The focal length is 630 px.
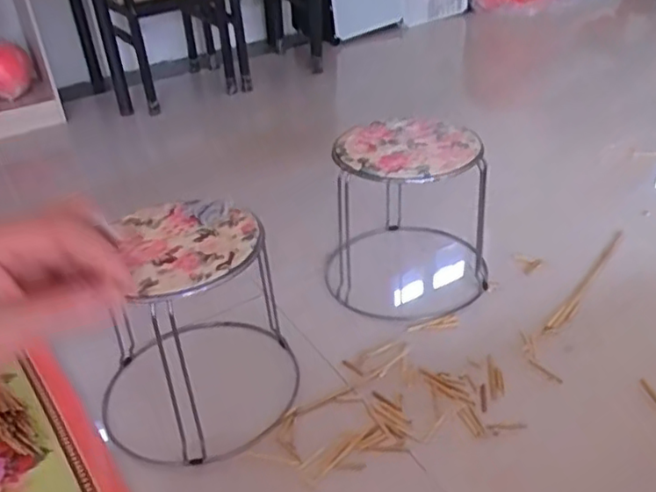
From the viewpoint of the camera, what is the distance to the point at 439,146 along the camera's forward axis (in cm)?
128.8

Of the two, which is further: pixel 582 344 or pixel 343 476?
pixel 582 344

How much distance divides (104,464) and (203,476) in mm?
156

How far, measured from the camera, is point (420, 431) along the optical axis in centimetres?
107.1

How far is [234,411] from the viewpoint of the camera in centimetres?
132.6

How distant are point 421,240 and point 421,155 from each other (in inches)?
20.80

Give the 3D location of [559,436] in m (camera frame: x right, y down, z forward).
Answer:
(0.366, 0.300, 1.005)

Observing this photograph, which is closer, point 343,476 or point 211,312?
point 343,476

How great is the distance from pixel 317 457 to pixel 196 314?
1.632ft

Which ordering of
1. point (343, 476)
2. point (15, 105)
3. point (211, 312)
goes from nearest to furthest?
1. point (343, 476)
2. point (211, 312)
3. point (15, 105)

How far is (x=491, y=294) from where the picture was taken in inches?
53.87

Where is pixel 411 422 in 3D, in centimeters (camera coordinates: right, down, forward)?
(14.3, 30.3, 108.9)

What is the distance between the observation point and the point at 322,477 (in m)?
1.004

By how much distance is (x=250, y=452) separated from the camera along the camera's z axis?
3.440 ft

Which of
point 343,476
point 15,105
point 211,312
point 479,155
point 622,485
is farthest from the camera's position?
point 15,105

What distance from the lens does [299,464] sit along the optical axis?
40.20 inches

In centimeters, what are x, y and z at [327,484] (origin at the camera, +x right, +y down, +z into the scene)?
(-0.2, 37.6, 99.7)

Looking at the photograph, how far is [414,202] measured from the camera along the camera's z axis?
5.278ft

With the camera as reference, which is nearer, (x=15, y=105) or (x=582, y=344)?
(x=582, y=344)

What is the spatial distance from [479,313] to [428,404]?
0.284 m

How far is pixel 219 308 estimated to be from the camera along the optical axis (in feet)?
4.643

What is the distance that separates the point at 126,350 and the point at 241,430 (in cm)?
29.6

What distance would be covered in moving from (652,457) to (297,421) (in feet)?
1.838
